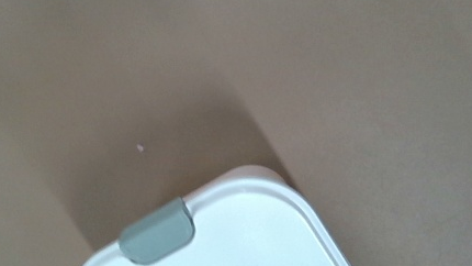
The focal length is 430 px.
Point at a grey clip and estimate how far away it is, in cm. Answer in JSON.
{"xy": [158, 231], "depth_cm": 34.5}
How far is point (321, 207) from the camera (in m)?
0.496
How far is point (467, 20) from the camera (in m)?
0.441
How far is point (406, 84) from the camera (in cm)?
46.0
